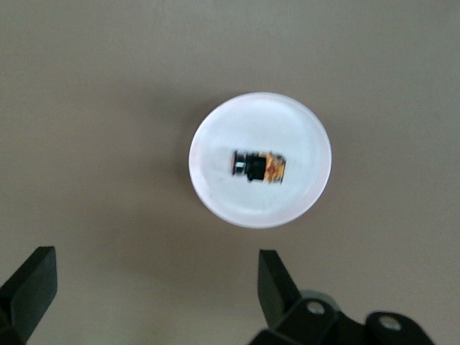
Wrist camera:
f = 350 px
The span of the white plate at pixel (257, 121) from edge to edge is 18.4 cm.
